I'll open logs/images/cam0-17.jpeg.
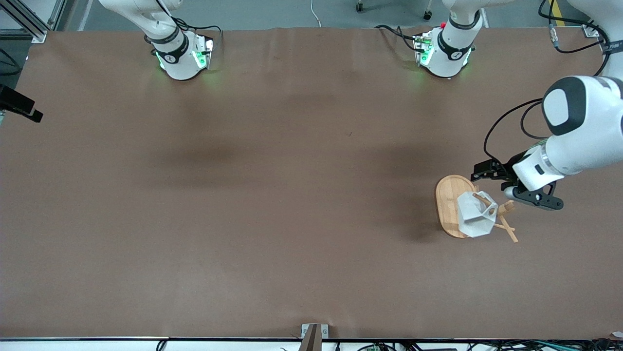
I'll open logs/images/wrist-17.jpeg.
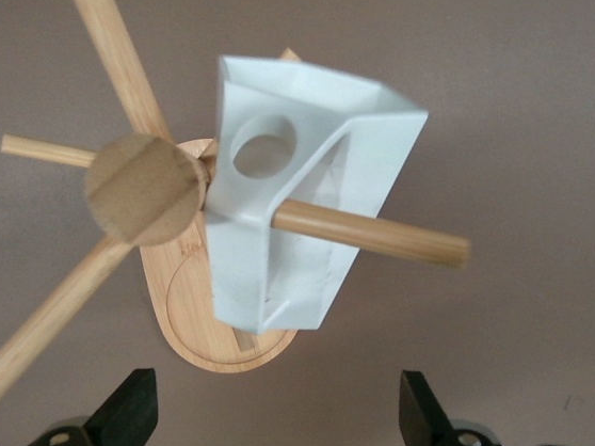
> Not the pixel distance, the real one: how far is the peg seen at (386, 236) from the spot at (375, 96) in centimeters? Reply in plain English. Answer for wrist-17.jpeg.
approx 5.3 centimetres
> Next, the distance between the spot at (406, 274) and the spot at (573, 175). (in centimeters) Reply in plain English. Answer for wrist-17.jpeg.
~21.8 centimetres
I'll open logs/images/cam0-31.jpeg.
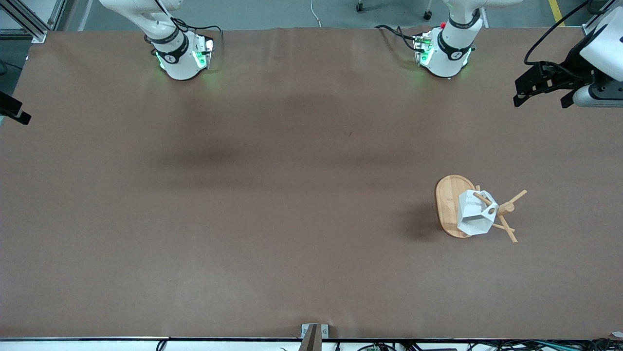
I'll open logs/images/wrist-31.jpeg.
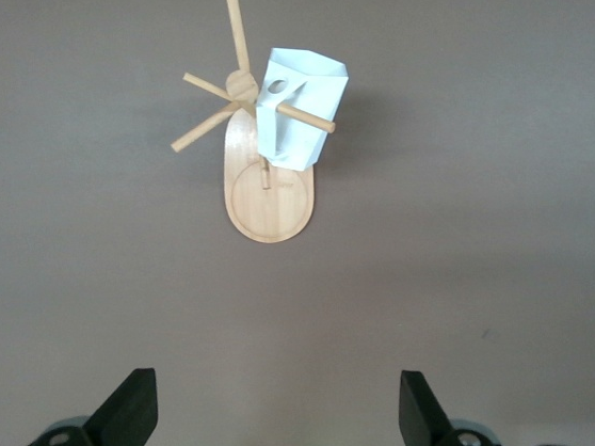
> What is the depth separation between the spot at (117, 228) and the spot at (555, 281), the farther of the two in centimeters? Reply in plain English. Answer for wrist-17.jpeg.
37.0 centimetres.
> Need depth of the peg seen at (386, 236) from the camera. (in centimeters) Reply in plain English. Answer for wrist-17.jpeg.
I'd say 11.1 centimetres.
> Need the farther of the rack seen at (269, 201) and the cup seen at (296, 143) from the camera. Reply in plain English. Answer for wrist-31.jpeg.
The more distant is the rack.
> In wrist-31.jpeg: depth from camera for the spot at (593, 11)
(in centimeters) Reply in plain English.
61.1 centimetres.
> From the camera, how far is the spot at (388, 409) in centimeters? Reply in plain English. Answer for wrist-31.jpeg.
70.5 centimetres, roughly.
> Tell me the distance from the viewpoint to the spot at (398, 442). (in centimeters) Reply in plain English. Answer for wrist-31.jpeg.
I'd say 71.5 centimetres.
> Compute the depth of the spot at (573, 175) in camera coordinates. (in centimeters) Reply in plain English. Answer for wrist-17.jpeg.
Roughly 44.6 centimetres from the viewpoint.
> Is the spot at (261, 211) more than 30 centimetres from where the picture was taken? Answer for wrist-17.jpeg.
no
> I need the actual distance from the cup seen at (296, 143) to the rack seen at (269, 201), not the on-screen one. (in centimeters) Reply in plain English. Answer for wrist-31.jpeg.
It's about 23.2 centimetres.
